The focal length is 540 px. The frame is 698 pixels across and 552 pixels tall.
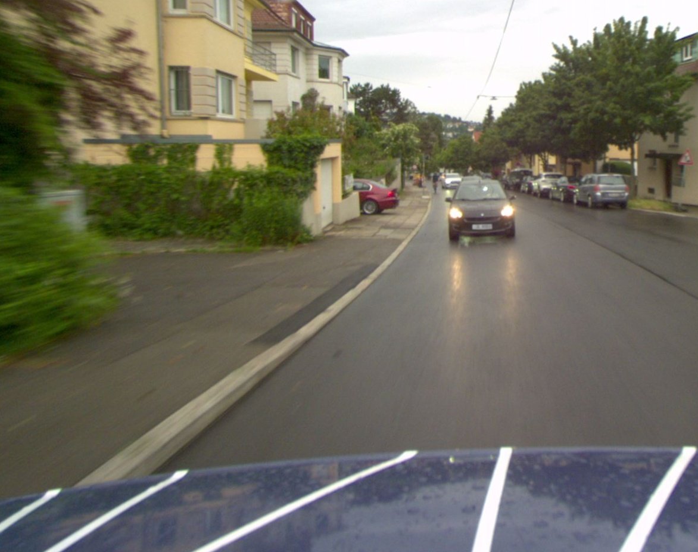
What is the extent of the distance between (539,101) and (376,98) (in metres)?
42.8

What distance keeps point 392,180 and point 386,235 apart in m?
18.9

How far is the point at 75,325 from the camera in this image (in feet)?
19.2

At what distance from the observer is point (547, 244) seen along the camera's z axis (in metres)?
12.0

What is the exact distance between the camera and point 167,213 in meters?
14.5

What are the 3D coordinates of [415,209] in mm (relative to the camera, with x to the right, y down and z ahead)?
(3225, -3063, 25891)

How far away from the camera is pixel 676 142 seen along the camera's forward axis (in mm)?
26396

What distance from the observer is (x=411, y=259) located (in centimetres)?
1141

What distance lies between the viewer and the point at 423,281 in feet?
29.3

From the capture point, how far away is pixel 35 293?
5.82m

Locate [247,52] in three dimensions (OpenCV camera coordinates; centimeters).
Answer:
(-415, -953, 2406)

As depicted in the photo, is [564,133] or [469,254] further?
[564,133]

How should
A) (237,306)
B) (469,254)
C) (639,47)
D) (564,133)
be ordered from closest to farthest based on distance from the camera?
(237,306) → (469,254) → (639,47) → (564,133)

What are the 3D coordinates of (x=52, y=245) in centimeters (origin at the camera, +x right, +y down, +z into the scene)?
(-248, -33, 580)

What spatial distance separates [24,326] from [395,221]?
1476 centimetres

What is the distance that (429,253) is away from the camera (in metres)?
12.0

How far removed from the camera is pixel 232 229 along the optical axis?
13.8 meters

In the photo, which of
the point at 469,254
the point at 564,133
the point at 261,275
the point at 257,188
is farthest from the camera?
the point at 564,133

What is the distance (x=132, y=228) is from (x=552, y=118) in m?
24.7

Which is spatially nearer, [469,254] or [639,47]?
[469,254]

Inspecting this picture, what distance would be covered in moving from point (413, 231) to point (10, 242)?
12141 millimetres

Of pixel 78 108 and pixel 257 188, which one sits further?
pixel 257 188

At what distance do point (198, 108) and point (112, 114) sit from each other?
10.1 metres
